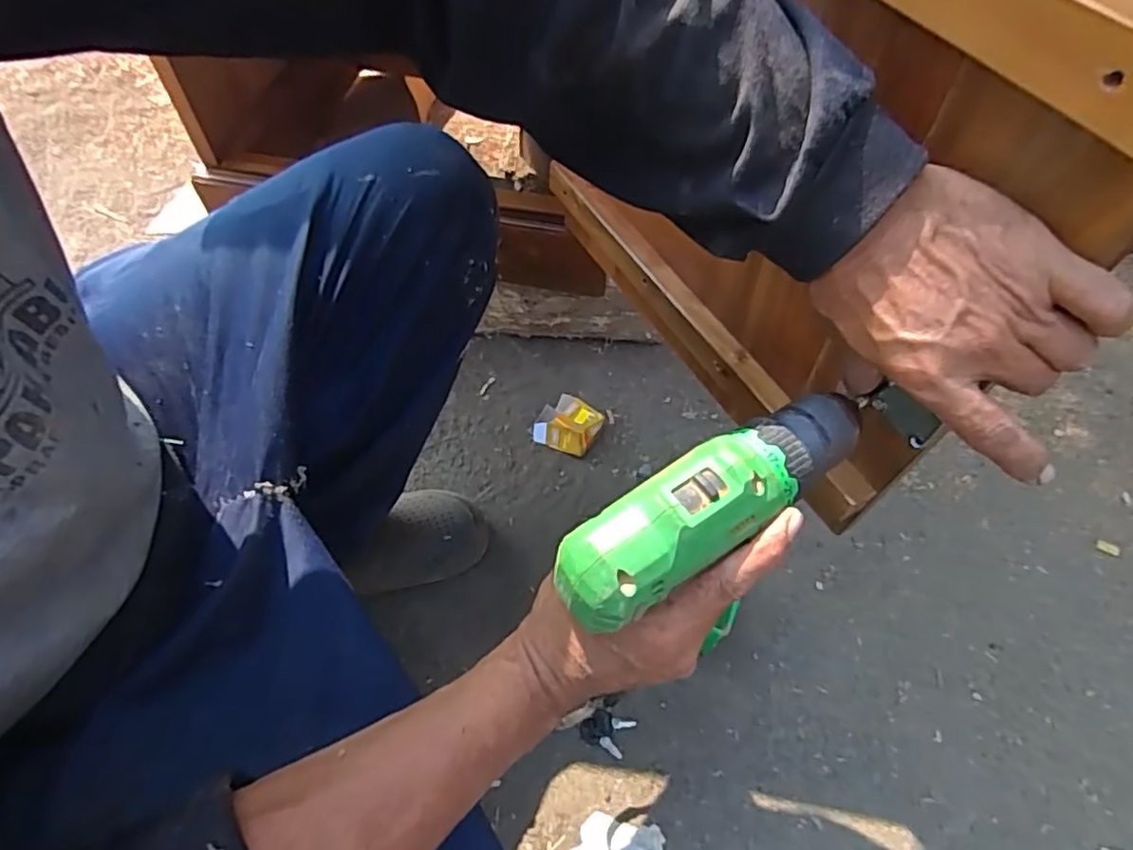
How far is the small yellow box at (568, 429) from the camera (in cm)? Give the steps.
Edge pixels: (582, 399), (551, 449)
Actual size ≈ 7.2 cm
Size in the image = √((582 - 551)² + (449 - 399)²) = 59 px
Focal length ≈ 650 px
Distance = focal length · actual size / size in the image = 650 · 7.2 / 59 = 79.3 cm
